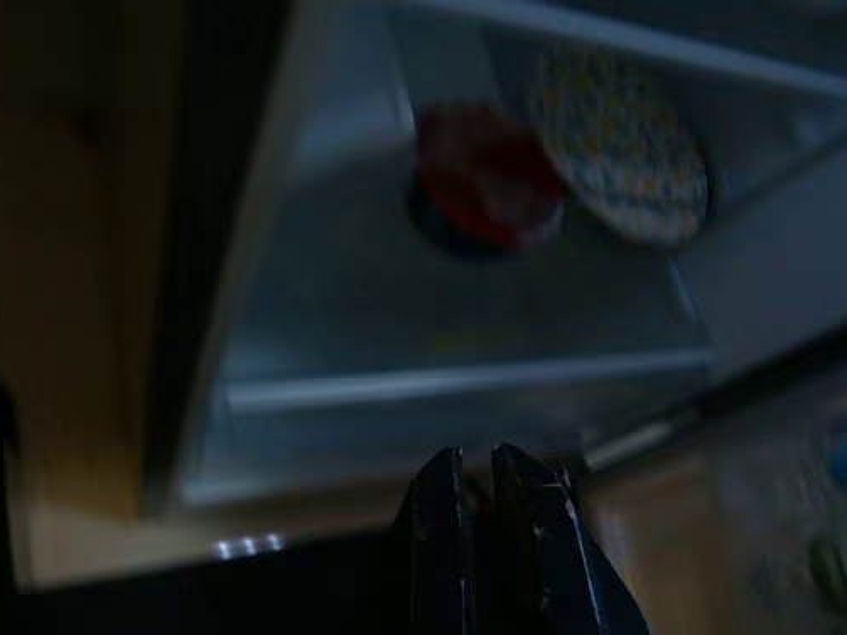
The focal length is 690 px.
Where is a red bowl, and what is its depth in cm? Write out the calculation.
Location: (486, 168)
Edge pixels: (445, 106), (528, 245)
Size in pixels = √((528 − 445)² + (245 − 106)²) = 162 px
Actual size ≈ 11.9 cm
Depth = focal length × actual size ÷ size in pixels = 690 × 11.9 ÷ 162 = 50.7 cm
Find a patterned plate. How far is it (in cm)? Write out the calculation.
Location: (621, 144)
Edge pixels: (541, 53), (696, 234)
Size in pixels = √((696 − 541)² + (234 − 53)²) = 238 px
Actual size ≈ 18.8 cm
Depth = focal length × actual size ÷ size in pixels = 690 × 18.8 ÷ 238 = 54.5 cm
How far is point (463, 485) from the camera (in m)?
0.091
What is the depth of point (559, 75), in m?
0.543
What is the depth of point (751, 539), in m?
0.484
